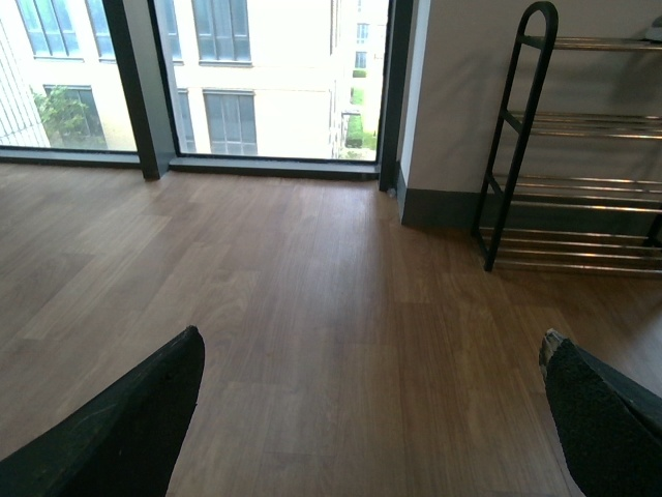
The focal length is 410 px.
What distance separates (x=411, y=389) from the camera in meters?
0.72

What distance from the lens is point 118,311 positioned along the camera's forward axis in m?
0.88

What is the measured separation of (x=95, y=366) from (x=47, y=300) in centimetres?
25.8

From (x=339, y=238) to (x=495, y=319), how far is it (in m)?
0.47

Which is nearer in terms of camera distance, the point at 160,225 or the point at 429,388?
the point at 429,388

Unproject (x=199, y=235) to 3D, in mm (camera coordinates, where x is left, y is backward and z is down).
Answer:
(364, -1147, -53)

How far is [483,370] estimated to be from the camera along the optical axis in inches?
29.76

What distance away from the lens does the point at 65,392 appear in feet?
2.34

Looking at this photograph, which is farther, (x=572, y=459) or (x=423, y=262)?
(x=423, y=262)

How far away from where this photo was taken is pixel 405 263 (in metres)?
1.05

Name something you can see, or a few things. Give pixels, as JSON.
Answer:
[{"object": "tall window", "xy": [258, 72]}]

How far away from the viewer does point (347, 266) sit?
1.03m

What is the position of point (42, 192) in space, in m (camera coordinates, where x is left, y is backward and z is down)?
(0.955, -1.359, -0.208)

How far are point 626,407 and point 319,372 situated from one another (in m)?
0.71

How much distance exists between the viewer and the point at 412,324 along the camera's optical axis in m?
0.86

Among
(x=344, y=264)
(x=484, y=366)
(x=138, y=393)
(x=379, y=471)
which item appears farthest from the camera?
(x=344, y=264)

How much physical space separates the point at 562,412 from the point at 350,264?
95.5cm

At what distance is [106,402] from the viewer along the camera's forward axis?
0.07 m
